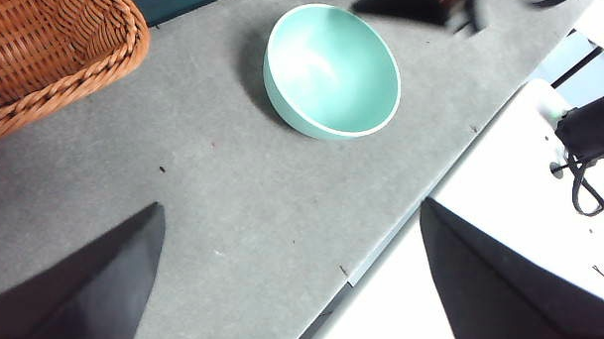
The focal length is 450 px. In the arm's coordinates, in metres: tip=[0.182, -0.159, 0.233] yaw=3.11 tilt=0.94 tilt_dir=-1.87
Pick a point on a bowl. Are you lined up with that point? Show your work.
Bowl: pixel (331, 69)
Where the gripper would land if lowered vertically: (185, 306)
Error right in the picture ≈ 0.109 m
Error up in the picture ≈ 0.209 m
Picture right, in the arm's axes = (cos(yaw), sin(yaw)) = (cos(3.11), sin(3.11)) = (-1.000, 0.032)
Picture up, in the arm's axes = (-sin(yaw), cos(yaw)) = (-0.032, -1.000)
Move = error right × picture right + error up × picture up = 0.109 × (-1.000, 0.032) + 0.209 × (-0.032, -1.000) = (-0.116, -0.206) m
Goal = tip + move = (0.182, -0.159) + (-0.116, -0.206) = (0.066, -0.365) m
Distance to move = √((-0.116)² + (-0.206)²) = 0.236 m
Lined up (within 0.02 m)? 0.236 ≥ 0.02, so no
